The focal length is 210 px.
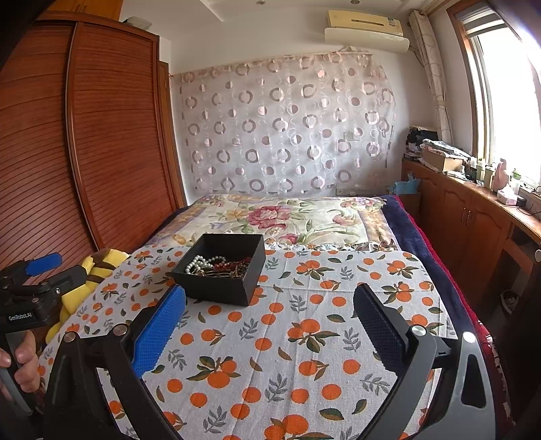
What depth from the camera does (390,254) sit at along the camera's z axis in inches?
14.55

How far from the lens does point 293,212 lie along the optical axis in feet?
4.17

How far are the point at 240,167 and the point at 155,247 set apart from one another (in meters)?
1.83

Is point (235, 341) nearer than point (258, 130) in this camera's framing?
Yes

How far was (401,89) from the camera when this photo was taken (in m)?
1.47

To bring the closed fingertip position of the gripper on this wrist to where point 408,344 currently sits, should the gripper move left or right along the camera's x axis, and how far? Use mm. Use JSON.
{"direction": "right", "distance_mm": 51}

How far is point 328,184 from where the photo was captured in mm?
2114

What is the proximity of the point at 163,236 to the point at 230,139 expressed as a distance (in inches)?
57.42

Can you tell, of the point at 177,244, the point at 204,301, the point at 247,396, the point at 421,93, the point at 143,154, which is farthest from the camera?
the point at 421,93

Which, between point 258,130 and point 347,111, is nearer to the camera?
point 347,111

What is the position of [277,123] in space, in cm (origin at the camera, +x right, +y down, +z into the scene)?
(8.0, -105.4, 190.8)

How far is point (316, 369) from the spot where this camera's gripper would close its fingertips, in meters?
0.16

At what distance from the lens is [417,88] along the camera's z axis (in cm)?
140.6

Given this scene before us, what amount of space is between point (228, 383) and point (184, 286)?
0.578 feet

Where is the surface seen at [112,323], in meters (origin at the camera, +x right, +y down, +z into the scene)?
(-0.279, 0.168, 0.264)

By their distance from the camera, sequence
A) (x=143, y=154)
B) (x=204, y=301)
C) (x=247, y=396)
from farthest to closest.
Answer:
1. (x=143, y=154)
2. (x=204, y=301)
3. (x=247, y=396)

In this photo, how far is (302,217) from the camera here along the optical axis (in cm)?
119.9

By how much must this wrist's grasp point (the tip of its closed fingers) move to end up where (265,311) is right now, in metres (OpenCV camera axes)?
(-0.007, 0.086, 0.163)

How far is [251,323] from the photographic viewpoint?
0.27m

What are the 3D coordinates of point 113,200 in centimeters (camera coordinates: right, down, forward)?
(-80.4, -14.6, 85.0)

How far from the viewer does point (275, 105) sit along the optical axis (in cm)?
182.4

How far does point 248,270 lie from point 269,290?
0.200ft

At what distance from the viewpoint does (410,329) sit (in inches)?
2.39

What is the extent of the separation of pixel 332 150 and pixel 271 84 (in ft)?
3.01

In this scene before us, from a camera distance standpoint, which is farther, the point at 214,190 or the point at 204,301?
the point at 214,190

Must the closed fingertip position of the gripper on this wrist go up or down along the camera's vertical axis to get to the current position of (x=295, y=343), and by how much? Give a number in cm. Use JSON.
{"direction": "down", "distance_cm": 11.1}

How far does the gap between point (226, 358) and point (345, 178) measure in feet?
6.93
